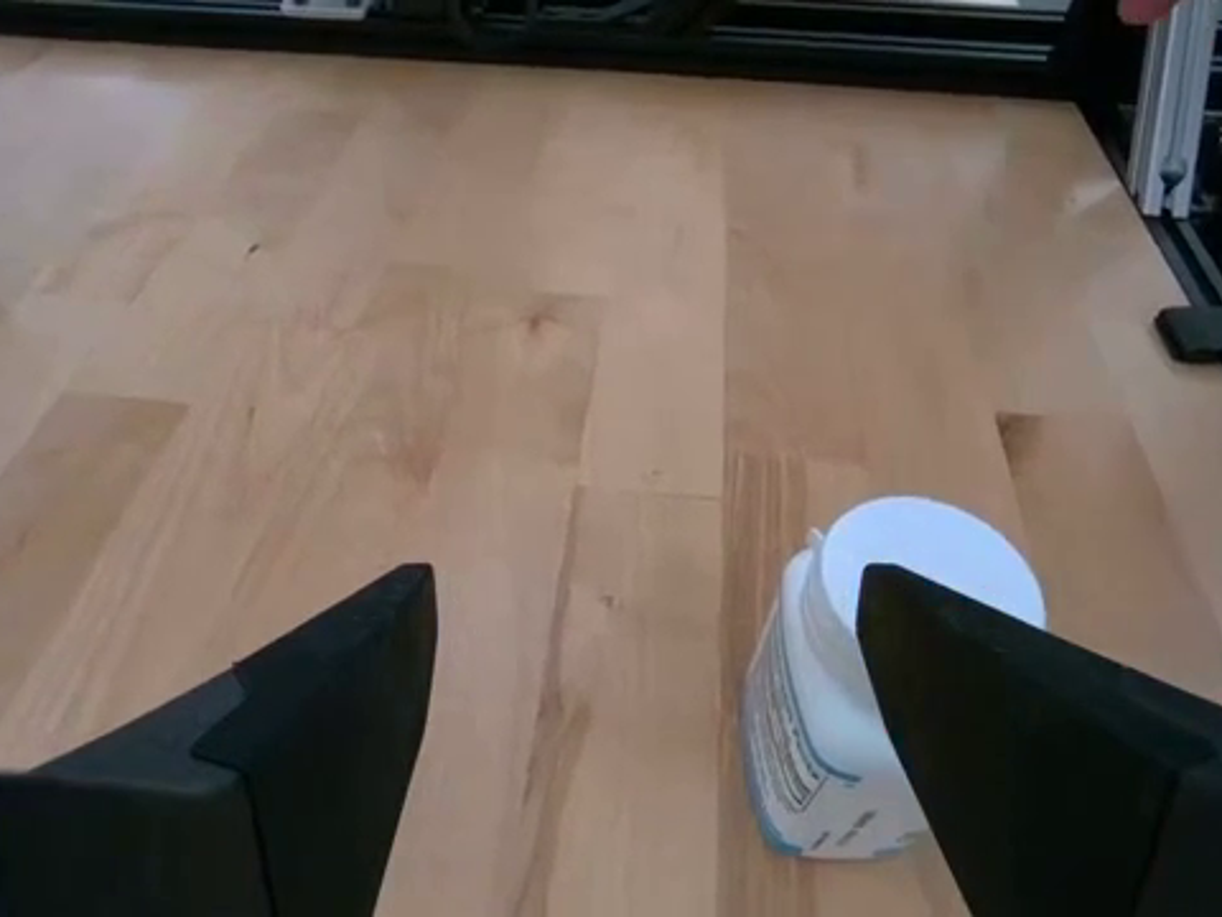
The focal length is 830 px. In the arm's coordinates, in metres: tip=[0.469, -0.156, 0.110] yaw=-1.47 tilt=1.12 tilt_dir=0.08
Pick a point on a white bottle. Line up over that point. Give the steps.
White bottle: pixel (831, 798)
Where the gripper would land: (588, 883)
Error right in the picture: about 0.046 m
Error up in the picture: about 0.003 m
Picture right, in the arm's axes = (cos(yaw), sin(yaw)) = (cos(-1.47), sin(-1.47)) = (0.101, -0.995)
Picture up, in the arm's axes = (-sin(yaw), cos(yaw)) = (0.995, 0.101)
Move = error right * picture right + error up * picture up = 0.046 * (0.101, -0.995) + 0.003 * (0.995, 0.101) = (0.008, -0.045) m
Target = tip + move = (0.469, -0.156) + (0.008, -0.045) = (0.477, -0.201) m
Distance to move = sqrt(0.008^2 + (-0.045)^2) = 0.046 m
Lined up before the move (within 0.02 m)? 0.046 >= 0.02, so no
